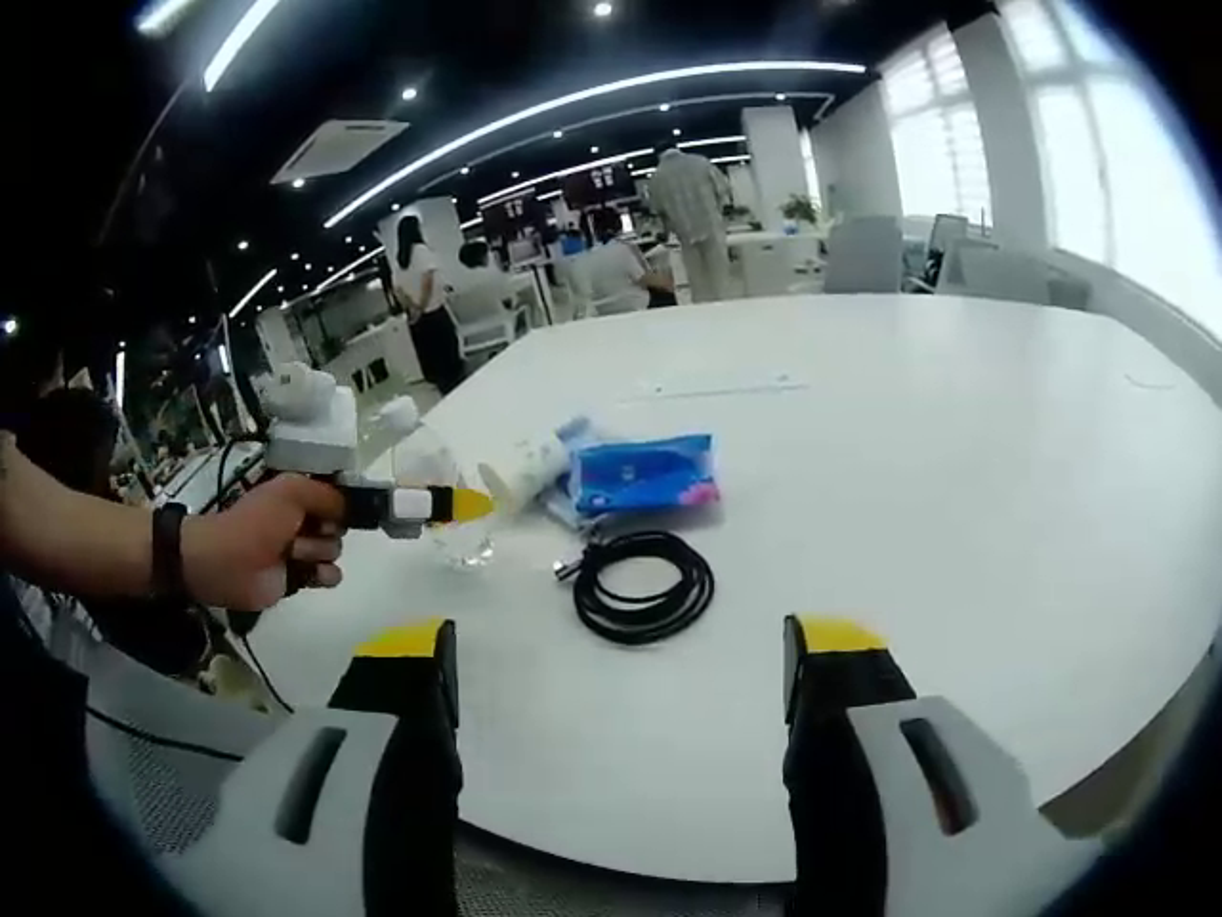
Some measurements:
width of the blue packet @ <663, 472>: 65 mm
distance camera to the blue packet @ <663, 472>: 381 mm
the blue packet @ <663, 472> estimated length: 135 mm
